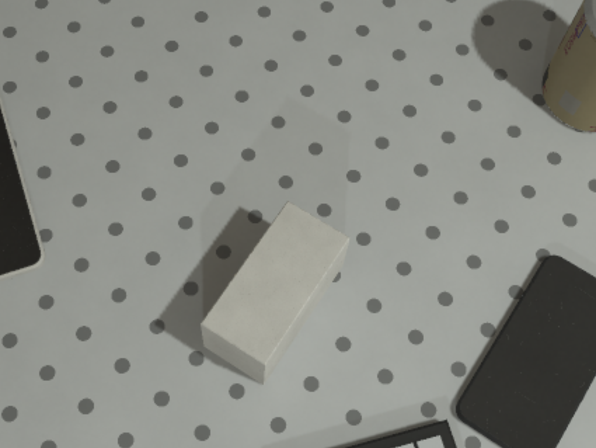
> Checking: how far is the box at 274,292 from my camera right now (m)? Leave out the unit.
0.616
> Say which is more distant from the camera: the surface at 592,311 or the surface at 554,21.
surface at 554,21
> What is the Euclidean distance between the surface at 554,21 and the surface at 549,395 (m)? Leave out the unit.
0.315
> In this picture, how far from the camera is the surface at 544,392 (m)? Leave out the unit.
0.648
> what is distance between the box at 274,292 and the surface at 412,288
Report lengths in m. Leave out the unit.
0.119
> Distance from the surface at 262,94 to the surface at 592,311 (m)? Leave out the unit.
0.296
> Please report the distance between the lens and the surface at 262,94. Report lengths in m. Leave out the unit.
0.739
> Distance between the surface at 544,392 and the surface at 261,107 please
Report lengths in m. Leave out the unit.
0.299
